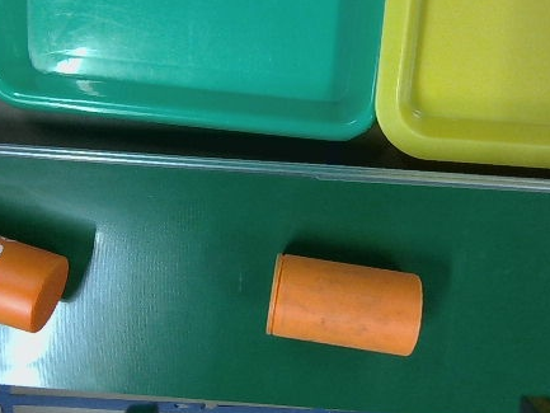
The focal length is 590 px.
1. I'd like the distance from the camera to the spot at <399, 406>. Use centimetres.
It's about 36.4 centimetres away.
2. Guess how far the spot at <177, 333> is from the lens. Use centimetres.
About 36.0 centimetres.
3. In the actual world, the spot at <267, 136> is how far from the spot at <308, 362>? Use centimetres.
14.6 centimetres or so.
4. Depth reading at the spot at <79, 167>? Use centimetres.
33.5 centimetres from the camera.
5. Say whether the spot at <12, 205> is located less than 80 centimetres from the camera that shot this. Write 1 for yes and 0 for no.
1
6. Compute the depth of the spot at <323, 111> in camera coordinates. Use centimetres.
About 37.5 centimetres.
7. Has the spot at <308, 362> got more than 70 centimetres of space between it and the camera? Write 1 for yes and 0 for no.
0
